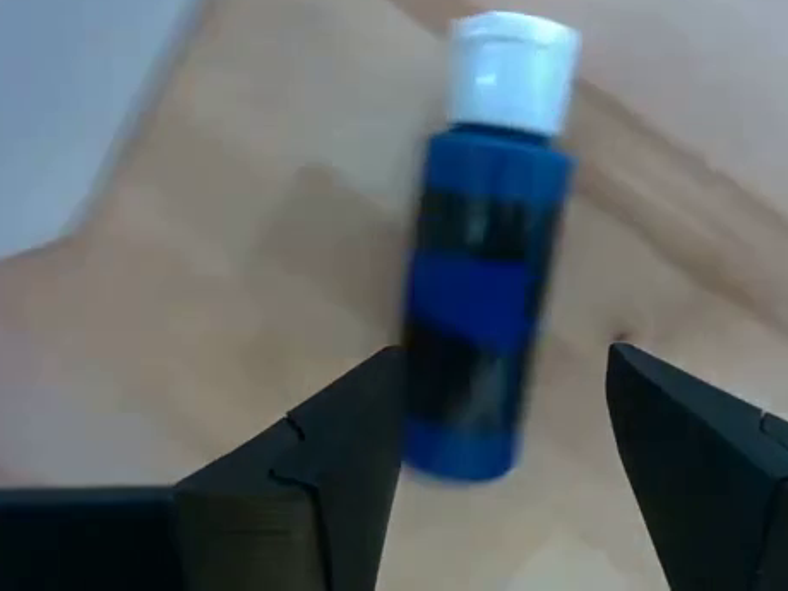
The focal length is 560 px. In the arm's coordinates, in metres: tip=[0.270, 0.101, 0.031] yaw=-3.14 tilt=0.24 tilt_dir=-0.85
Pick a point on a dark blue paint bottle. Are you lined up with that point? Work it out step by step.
Dark blue paint bottle: at (494, 191)
Going straight down, the gripper lands at: (524, 356)
Offset right in the image ≈ -0.007 m
Offset up in the image ≈ 0.035 m
Image right, in the arm's axes = (cos(yaw), sin(yaw)) = (cos(-3.14), sin(-3.14)) = (-1.000, -0.002)
Image up, in the arm's axes = (-sin(yaw), cos(yaw)) = (0.002, -1.000)
Move = offset right · image right + offset up · image up = -0.007 · (-1.000, -0.002) + 0.035 · (0.002, -1.000) = (0.007, -0.035) m
Target = tip + move = (0.270, 0.101) + (0.007, -0.035) = (0.277, 0.066) m
Distance to move = √(0.007² + (-0.035)²) = 0.036 m
Lined up (within 0.02 m)? 0.036 ≥ 0.02, so no
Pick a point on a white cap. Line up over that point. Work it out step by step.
White cap: at (513, 48)
Going straight down, the gripper lands at: (524, 356)
Offset right in the image ≈ -0.004 m
Offset up in the image ≈ 0.062 m
Image right, in the arm's axes = (cos(yaw), sin(yaw)) = (cos(-3.14), sin(-3.14)) = (-1.000, -0.002)
Image up, in the arm's axes = (-sin(yaw), cos(yaw)) = (0.002, -1.000)
Move = offset right · image right + offset up · image up = -0.004 · (-1.000, -0.002) + 0.062 · (0.002, -1.000) = (0.004, -0.062) m
Target = tip + move = (0.270, 0.101) + (0.004, -0.062) = (0.274, 0.039) m
Distance to move = √(0.004² + (-0.062)²) = 0.062 m
Lined up to begin with (within 0.02 m)? 0.062 ≥ 0.02, so no
